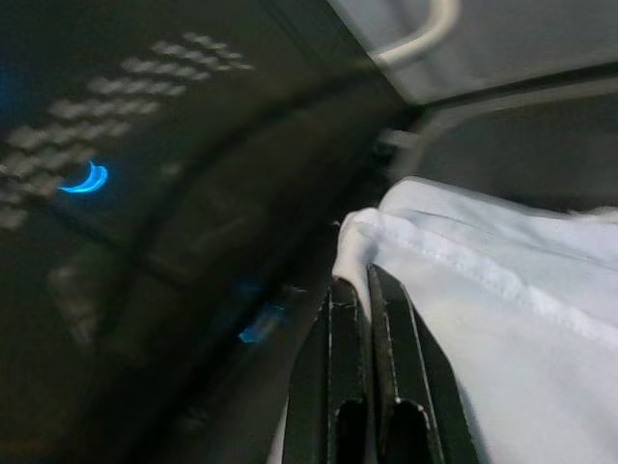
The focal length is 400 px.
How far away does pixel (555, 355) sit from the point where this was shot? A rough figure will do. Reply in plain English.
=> From the lens, pixel (555, 355) is about 0.10 m away.
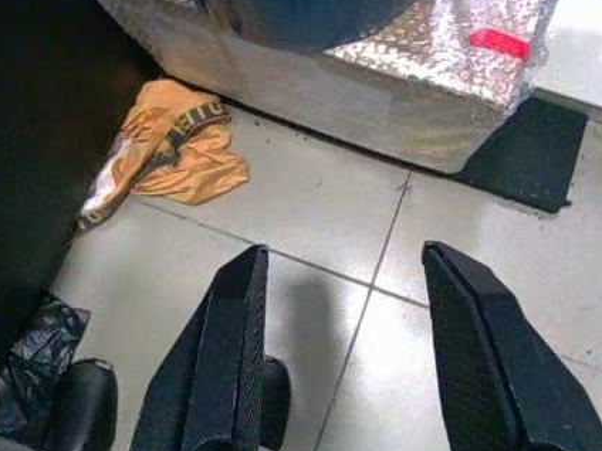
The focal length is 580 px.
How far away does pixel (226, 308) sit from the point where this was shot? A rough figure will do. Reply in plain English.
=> From the lens, pixel (226, 308) is about 0.09 m away.
